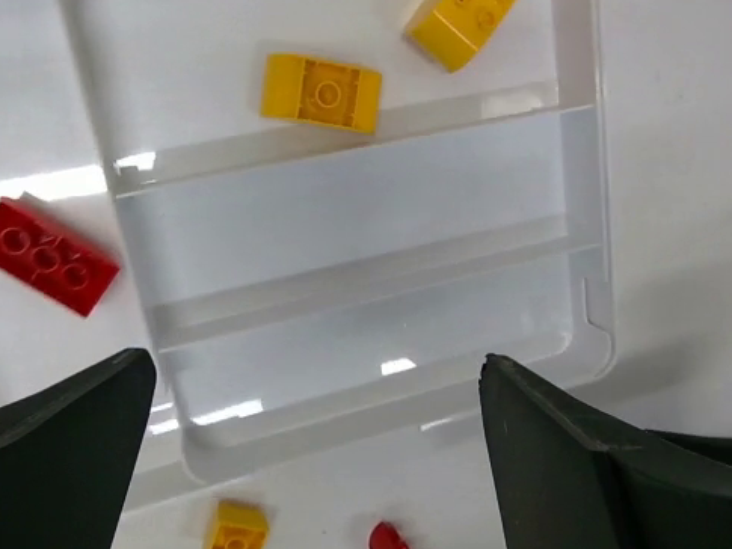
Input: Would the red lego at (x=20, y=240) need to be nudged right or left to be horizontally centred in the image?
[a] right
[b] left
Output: [a]
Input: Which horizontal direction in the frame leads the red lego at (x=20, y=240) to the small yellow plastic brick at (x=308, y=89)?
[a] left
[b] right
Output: [b]
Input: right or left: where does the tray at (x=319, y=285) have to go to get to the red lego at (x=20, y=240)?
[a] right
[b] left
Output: [b]
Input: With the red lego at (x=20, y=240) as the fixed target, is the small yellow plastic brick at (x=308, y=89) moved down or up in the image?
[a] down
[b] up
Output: [a]
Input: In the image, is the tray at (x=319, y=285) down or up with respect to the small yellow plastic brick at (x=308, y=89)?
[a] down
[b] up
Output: [a]
